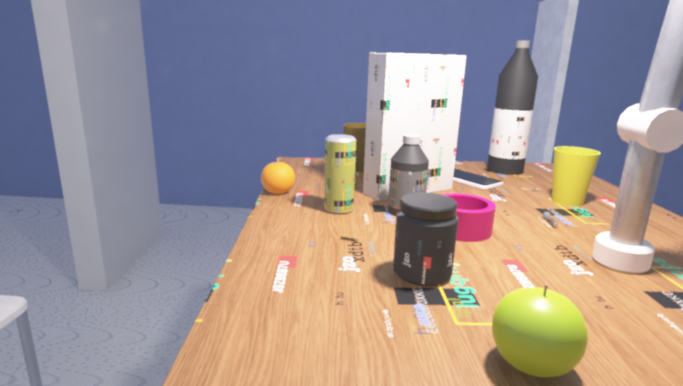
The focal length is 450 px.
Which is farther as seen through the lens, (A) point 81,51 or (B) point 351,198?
(A) point 81,51

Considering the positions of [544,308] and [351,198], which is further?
[351,198]

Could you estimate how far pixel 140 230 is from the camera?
251.5 centimetres

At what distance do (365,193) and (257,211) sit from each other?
0.229 m

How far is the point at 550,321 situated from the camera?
0.371m

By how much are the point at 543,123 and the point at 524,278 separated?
7.840 feet

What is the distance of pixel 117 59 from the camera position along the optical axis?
86.96 inches

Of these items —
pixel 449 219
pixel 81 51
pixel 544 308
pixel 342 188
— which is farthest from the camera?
pixel 81 51

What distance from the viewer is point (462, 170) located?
1.081 metres

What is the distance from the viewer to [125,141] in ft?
7.562

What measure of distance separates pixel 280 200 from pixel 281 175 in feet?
0.159

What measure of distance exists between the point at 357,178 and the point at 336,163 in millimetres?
262

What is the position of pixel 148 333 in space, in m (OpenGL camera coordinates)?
(-0.795, -0.579, -1.843)

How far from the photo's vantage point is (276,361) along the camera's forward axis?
1.345 feet

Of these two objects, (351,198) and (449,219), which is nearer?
(449,219)

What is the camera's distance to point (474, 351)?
1.419 ft

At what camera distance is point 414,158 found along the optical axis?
0.753 metres

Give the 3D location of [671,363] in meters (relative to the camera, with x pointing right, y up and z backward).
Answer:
(0.312, -0.161, -0.423)

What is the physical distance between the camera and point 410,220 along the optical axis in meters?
0.533

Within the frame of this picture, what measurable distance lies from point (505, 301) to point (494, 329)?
0.089 ft

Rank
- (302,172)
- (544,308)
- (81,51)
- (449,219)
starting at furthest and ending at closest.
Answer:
(81,51), (302,172), (449,219), (544,308)

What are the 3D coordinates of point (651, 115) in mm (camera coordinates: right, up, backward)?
(379, 95, -546)

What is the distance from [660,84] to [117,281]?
7.713 ft
